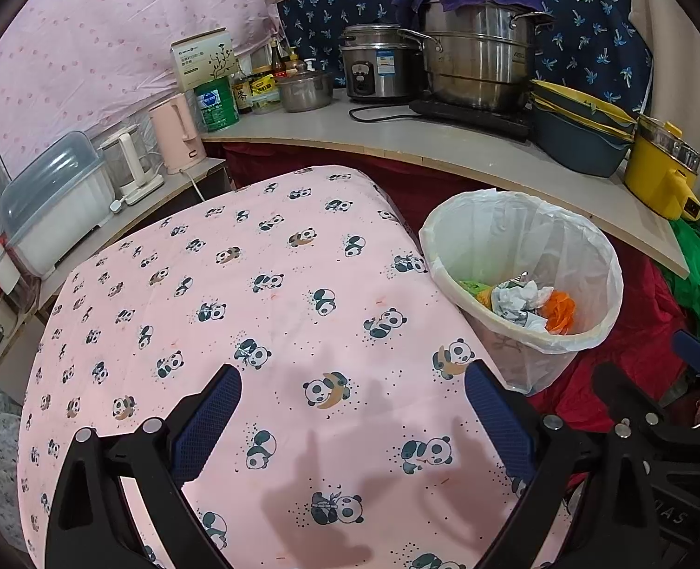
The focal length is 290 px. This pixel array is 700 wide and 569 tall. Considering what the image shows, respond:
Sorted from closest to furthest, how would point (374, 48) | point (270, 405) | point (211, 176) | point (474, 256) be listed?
point (270, 405), point (474, 256), point (374, 48), point (211, 176)

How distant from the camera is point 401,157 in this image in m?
0.442

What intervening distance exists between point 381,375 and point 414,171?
0.385 meters

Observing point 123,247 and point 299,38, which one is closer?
point 123,247

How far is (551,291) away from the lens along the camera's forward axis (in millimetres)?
322

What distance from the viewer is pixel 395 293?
0.266 m

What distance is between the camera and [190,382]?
0.740 ft

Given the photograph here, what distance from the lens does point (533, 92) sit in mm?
381

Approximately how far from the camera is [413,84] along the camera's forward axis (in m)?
0.675

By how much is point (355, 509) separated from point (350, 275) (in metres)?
0.215

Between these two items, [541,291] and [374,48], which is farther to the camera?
[374,48]

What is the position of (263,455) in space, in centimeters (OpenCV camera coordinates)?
(-6.4, 12.7, 17.8)

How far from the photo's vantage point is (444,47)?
0.415 m

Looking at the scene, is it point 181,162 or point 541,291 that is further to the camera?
point 181,162

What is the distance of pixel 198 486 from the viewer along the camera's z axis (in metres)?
0.157

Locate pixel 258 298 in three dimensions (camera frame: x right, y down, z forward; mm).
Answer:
(-96, 14, 289)

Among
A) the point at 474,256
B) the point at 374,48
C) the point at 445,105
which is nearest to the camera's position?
the point at 474,256

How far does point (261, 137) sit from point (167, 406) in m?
0.630

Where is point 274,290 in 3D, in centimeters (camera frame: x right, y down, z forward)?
(-8.0, 0.6, 29.4)

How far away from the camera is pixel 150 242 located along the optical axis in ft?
1.362

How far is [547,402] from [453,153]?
0.679 m

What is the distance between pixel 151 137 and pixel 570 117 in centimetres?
121.3

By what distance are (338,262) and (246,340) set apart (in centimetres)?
12.8
